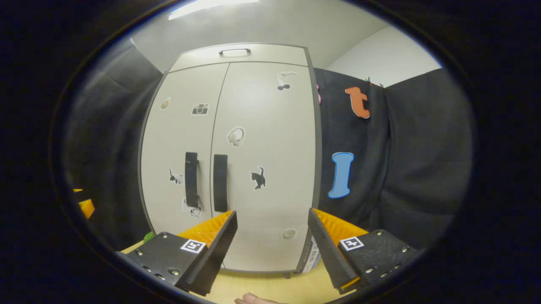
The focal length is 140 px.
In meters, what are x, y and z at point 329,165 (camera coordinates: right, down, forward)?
(0.327, 0.064, 0.711)

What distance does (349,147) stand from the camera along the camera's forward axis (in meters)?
0.711

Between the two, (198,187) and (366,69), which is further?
(366,69)

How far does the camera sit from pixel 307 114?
328 millimetres

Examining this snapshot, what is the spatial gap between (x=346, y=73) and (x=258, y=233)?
2.032m

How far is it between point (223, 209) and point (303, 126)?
0.291m

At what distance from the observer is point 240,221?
0.993 feet

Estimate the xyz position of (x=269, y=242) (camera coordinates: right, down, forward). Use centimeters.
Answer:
(-0.5, 27.0, 30.2)

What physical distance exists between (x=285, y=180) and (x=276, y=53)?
47.6 cm

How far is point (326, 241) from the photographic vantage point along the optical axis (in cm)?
8.3

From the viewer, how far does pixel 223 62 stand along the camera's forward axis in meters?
0.328

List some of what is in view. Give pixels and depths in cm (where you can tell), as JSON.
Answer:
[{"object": "drawer handle", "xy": [235, 50]}, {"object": "pale grey double-door shoe cabinet", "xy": [253, 169], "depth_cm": 31.2}]

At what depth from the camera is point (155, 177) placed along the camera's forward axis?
0.282 metres

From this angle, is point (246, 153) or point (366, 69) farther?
point (366, 69)

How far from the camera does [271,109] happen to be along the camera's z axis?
32.4cm

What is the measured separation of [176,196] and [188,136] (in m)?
0.189

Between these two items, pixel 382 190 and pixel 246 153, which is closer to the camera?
pixel 246 153

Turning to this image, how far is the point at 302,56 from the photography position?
0.358 metres
